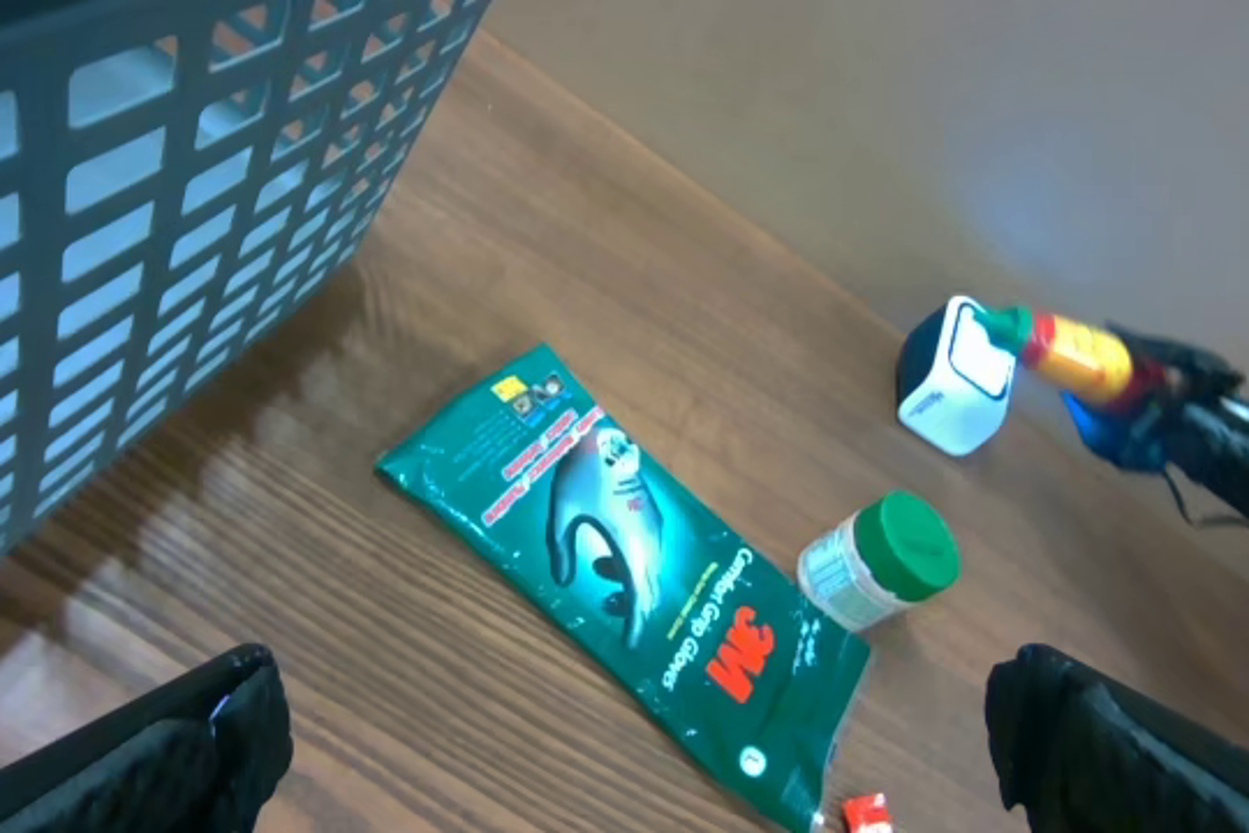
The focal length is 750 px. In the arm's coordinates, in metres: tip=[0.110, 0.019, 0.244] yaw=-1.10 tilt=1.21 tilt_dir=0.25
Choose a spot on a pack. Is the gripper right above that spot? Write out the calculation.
Pack: at (521, 463)
Going straight down, the gripper lands: below the picture
Error right in the picture ≈ 0.060 m
Error up in the picture ≈ 0.208 m
Picture right, in the arm's axes = (cos(yaw), sin(yaw)) = (cos(-1.10), sin(-1.10)) = (0.454, -0.891)
Picture up, in the arm's axes = (-sin(yaw), cos(yaw)) = (0.891, 0.454)
Move = error right × picture right + error up × picture up = 0.060 × (0.454, -0.891) + 0.208 × (0.891, 0.454) = (0.213, 0.041) m
New position = tip + move = (0.110, 0.019) + (0.213, 0.041) = (0.323, 0.060) m
Length of the move = √(0.213² + 0.041²) = 0.217 m
Lined up (within 0.02 m)? 0.217 ≥ 0.02, so no
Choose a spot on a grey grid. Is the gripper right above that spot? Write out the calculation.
Grey grid: at (84, 311)
Going straight down, the gripper lands: below the picture
Error right in the picture ≈ -0.114 m
Error up in the picture ≈ 0.118 m
Picture right, in the arm's axes = (cos(yaw), sin(yaw)) = (cos(-1.10), sin(-1.10)) = (0.454, -0.891)
Picture up, in the arm's axes = (-sin(yaw), cos(yaw)) = (0.891, 0.454)
Move = error right × picture right + error up × picture up = -0.114 × (0.454, -0.891) + 0.118 × (0.891, 0.454) = (0.053, 0.155) m
New position = tip + move = (0.110, 0.019) + (0.053, 0.155) = (0.163, 0.174) m
Length of the move = √(0.053² + 0.155²) = 0.164 m
Lined up (within 0.02 m)? 0.164 ≥ 0.02, so no
